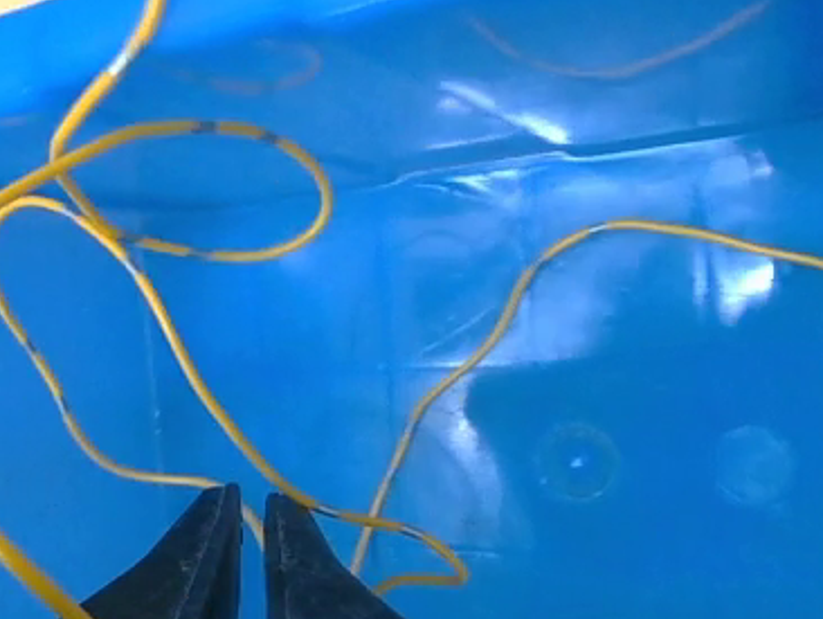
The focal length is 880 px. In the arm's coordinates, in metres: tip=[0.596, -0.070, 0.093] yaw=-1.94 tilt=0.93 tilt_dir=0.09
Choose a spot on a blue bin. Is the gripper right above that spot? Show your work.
Blue bin: at (711, 446)
Spot straight below the gripper: (403, 457)
Error right in the image ≈ 0.065 m
Error up in the image ≈ 0.006 m
Image right, in the arm's axes = (cos(yaw), sin(yaw)) = (cos(-1.94), sin(-1.94)) = (-0.361, -0.933)
Image up, in the arm's axes = (-sin(yaw), cos(yaw)) = (0.933, -0.361)
Move = error right · image right + error up · image up = 0.065 · (-0.361, -0.933) + 0.006 · (0.933, -0.361) = (-0.018, -0.063) m
New position = tip + move = (0.596, -0.070) + (-0.018, -0.063) = (0.578, -0.133) m
Distance to move = √((-0.018)² + (-0.063)²) = 0.066 m
Lined up (within 0.02 m)? 0.066 ≥ 0.02, so no
